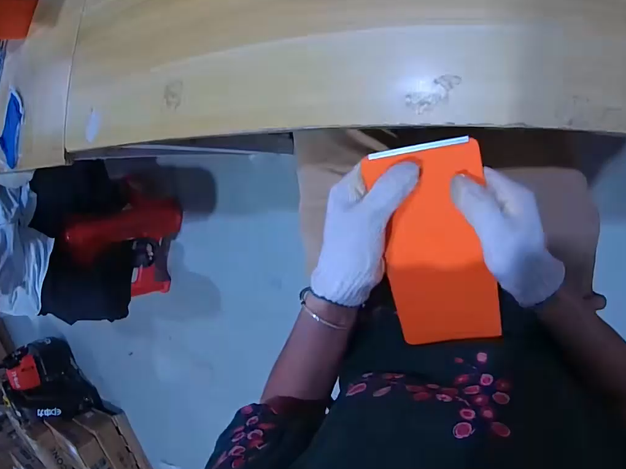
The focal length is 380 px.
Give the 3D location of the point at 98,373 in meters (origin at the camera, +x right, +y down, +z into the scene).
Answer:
(-1.324, 0.817, 1.894)

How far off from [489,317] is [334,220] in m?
0.168

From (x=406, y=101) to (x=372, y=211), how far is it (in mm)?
100

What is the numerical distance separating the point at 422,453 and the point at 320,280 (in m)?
0.168

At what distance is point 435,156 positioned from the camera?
288 mm

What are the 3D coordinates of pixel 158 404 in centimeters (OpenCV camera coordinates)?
(-82.8, 84.8, 168.1)

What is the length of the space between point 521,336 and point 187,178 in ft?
3.987

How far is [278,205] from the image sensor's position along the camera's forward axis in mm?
1159

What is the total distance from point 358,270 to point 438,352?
0.114 metres

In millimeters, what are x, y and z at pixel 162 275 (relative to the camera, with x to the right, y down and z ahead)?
(-597, 161, 1398)

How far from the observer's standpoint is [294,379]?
0.359 meters

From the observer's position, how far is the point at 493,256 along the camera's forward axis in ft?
0.892

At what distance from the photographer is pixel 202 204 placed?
1307mm

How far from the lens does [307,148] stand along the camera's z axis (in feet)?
1.691

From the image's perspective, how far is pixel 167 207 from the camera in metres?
1.350

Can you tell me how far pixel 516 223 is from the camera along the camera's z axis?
0.840 feet

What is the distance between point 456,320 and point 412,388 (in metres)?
0.084

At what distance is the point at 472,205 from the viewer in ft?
0.910
